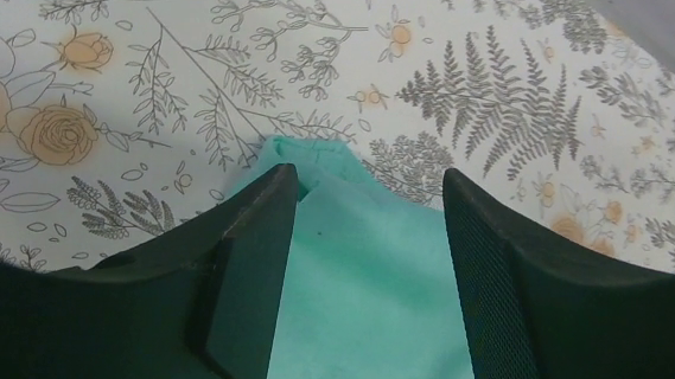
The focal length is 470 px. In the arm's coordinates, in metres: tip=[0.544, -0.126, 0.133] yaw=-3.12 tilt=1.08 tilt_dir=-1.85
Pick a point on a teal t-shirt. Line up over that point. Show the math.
Teal t-shirt: pixel (368, 307)
Spot straight below the gripper: (307, 177)
Gap right in the picture ~ 0.045 m
Gap up in the picture ~ -0.065 m
Picture right, in the arm's axes = (cos(yaw), sin(yaw)) = (cos(-3.12), sin(-3.12)) = (-1.000, -0.022)
Picture up, in the arm's axes = (-sin(yaw), cos(yaw)) = (0.022, -1.000)
Move = gap right * picture right + gap up * picture up = 0.045 * (-1.000, -0.022) + (-0.065) * (0.022, -1.000) = (-0.046, 0.064) m
New position = tip + move = (0.544, -0.126) + (-0.046, 0.064) = (0.498, -0.062) m
Length of the move = sqrt((-0.046)**2 + 0.064**2) = 0.079 m
Already lined up (within 0.02 m)? 0.079 >= 0.02, so no
